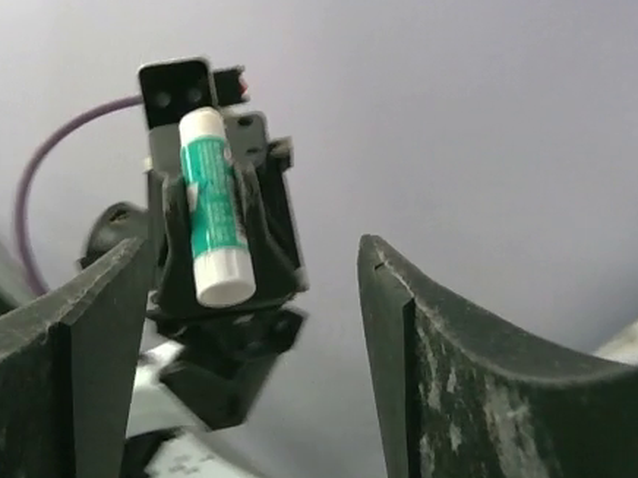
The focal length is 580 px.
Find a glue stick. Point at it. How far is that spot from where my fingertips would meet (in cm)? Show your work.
Where the fingertips would meet: at (252, 249), depth ≈ 14.9 cm
Glue stick: at (223, 272), depth ≈ 19.0 cm
Ahead = object depth - fingertip depth = 19.0 - 14.9 = 4.1 cm
Right of the fingertips ≈ -1.1 cm
Down from the fingertips ≈ 1.3 cm
Total distance = sqrt(ahead^2 + right^2 + down^2) = sqrt(4.1^2 + (-1.1)^2 + 1.3^2) = 4.4 cm
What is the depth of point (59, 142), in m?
0.759
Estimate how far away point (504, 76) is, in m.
0.636
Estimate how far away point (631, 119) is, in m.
0.623
